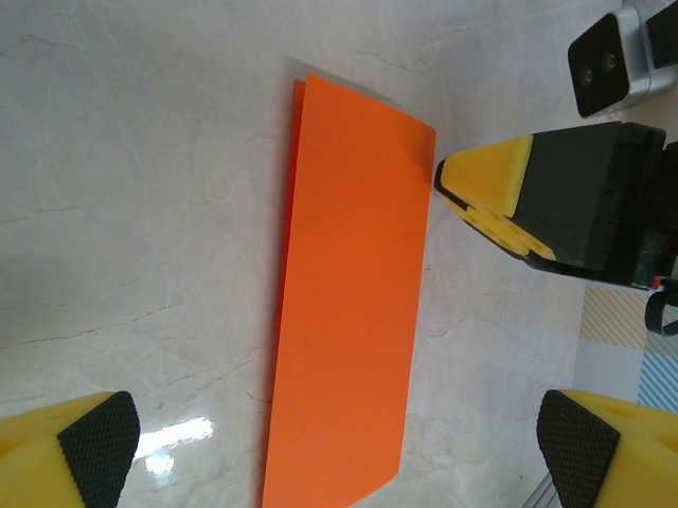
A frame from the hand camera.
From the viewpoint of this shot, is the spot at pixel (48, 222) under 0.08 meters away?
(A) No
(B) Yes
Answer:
A
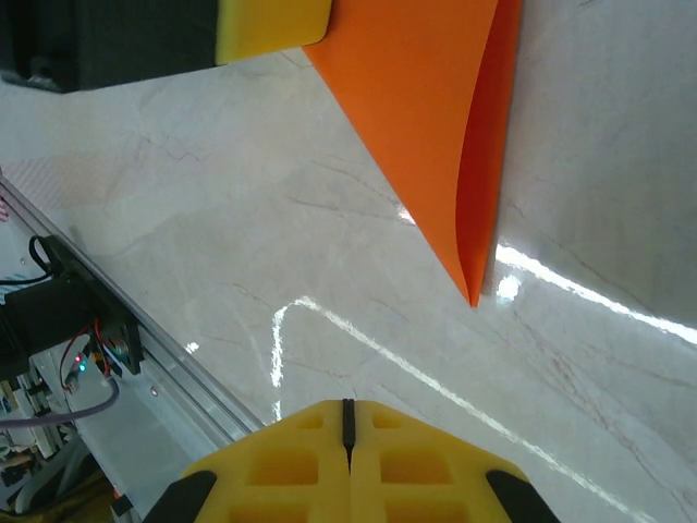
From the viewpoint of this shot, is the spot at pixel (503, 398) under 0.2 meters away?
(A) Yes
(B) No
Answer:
A
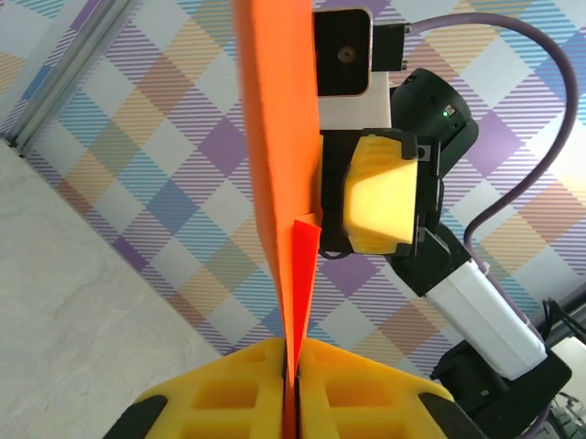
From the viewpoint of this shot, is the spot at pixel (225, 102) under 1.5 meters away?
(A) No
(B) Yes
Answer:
B
